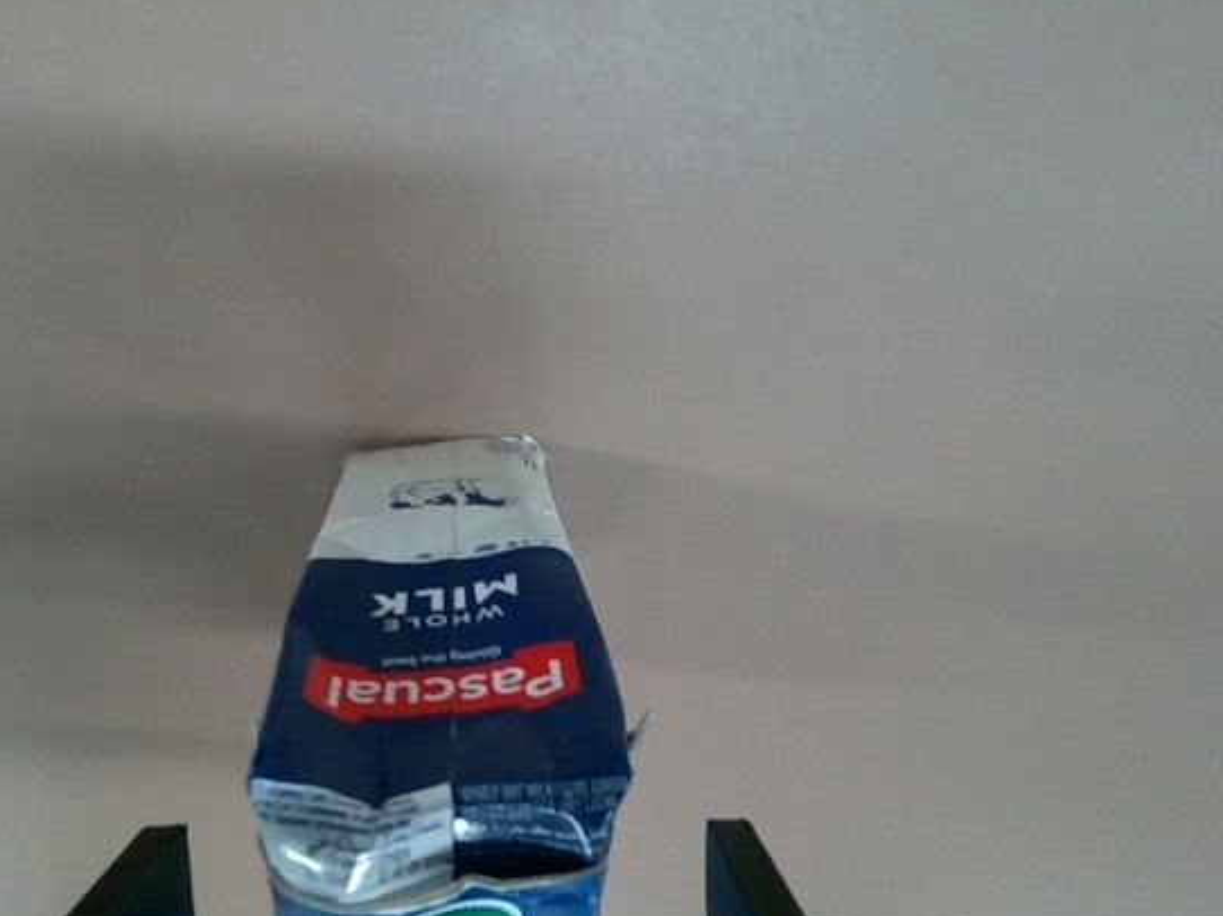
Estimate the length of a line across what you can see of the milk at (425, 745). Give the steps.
True size ≈ 6.7 cm
Edges: (249, 773), (624, 714)
Size in pixels = sqrt((624 - 249)^2 + (773 - 714)^2) = 380 px
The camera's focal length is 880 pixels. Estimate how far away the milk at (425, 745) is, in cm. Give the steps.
Distance = focal length * true size / size in pixels = 880 * 6.7 / 380 = 15.5 cm
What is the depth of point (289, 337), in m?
0.311
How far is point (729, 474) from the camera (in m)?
0.337
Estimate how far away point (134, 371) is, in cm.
31.4
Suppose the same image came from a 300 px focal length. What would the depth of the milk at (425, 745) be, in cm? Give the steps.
Distance = focal length * true size / size in pixels = 300 * 6.7 / 380 = 5.3 cm
